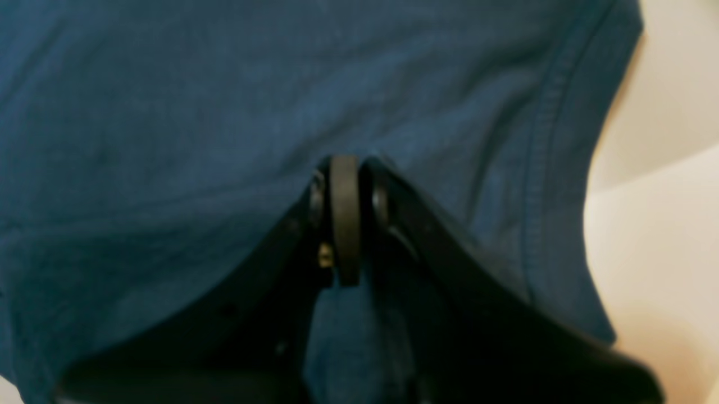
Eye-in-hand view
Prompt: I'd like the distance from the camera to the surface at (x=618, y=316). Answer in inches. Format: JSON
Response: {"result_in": 5.3}

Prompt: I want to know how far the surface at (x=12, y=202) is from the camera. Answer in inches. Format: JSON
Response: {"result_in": 5.1}

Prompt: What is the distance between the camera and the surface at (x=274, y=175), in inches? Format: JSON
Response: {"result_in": 5.3}

